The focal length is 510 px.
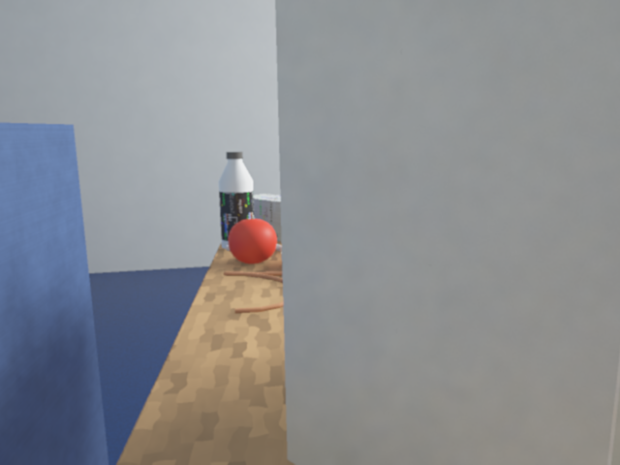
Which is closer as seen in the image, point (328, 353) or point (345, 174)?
point (345, 174)

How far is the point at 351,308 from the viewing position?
282mm

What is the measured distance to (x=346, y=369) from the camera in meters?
0.292

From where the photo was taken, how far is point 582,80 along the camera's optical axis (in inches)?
7.15

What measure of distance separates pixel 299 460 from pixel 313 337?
9.0cm

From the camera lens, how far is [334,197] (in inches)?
10.97

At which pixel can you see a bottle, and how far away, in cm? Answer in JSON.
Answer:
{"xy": [234, 195], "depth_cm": 93.9}

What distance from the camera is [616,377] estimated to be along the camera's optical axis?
188mm

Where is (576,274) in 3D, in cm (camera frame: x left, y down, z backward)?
(-10.4, 1.6, -19.3)

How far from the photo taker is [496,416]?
22.7cm

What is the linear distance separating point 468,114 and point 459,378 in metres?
0.122

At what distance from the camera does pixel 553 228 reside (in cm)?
19.7

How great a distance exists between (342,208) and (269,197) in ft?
2.623

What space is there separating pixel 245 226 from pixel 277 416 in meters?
0.459

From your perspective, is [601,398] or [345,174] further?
[345,174]

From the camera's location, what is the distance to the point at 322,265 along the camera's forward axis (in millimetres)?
294

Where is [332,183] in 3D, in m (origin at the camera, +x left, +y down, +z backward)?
(-0.012, -0.027, -0.278)
